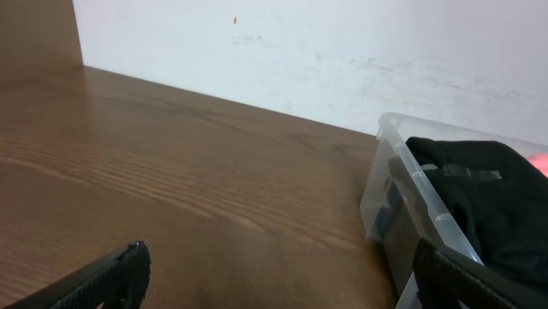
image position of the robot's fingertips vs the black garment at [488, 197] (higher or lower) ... lower
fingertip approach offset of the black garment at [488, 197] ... 0.099 m
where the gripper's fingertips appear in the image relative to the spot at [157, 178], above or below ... below
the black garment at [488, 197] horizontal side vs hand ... right
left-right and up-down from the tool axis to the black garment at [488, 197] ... 0.157 m to the right, 0.046 m down
